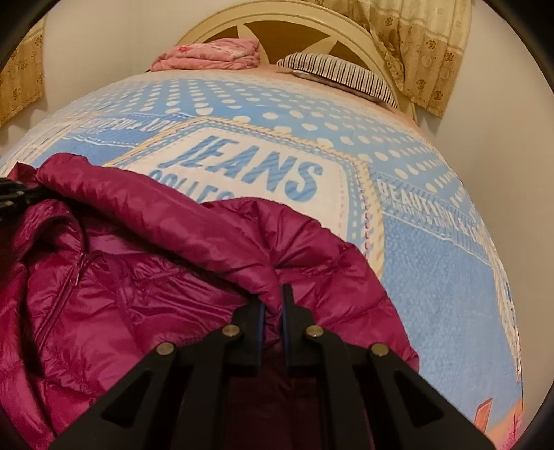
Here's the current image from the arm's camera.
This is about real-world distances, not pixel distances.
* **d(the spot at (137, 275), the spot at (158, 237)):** 33 mm.
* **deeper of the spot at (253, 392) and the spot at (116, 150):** The spot at (116, 150).
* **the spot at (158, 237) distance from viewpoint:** 117 mm.
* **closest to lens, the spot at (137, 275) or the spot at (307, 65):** The spot at (137, 275).
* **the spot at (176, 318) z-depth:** 106 mm.
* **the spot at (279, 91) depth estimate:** 542 mm.
